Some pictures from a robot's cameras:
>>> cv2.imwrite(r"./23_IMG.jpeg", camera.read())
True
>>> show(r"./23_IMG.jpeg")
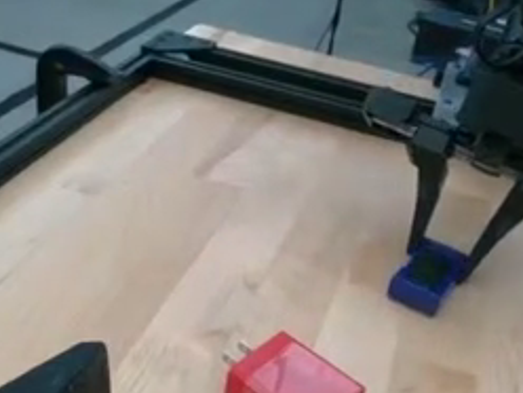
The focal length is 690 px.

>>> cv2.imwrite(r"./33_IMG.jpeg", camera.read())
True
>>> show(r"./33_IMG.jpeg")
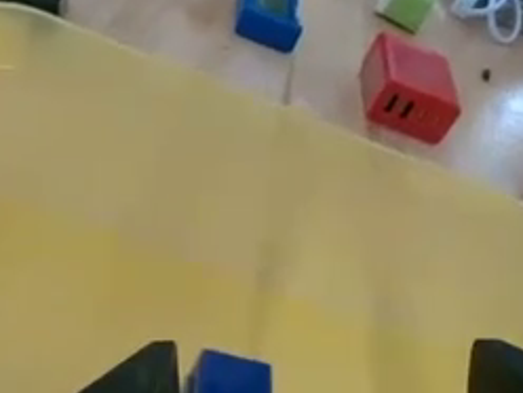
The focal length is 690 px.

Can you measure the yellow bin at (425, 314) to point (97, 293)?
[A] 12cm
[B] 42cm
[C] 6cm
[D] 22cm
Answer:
[A] 12cm
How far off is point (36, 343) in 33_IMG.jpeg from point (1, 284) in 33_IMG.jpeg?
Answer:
2cm.
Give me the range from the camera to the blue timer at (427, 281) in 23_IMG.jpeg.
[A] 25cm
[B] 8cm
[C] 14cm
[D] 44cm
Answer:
[D] 44cm
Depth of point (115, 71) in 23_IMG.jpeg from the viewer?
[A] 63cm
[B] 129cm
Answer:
[A] 63cm
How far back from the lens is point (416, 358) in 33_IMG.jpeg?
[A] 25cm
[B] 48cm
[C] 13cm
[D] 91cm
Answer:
[A] 25cm
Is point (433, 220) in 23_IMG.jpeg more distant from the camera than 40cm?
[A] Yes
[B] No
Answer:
[A] Yes
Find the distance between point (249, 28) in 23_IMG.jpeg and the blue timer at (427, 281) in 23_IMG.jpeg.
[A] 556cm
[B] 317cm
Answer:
[B] 317cm
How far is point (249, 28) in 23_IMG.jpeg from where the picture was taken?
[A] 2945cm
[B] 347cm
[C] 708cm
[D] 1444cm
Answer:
[B] 347cm
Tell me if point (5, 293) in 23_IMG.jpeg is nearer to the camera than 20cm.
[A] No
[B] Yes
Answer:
[A] No
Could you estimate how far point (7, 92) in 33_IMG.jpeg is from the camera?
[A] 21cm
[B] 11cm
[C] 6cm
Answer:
[A] 21cm
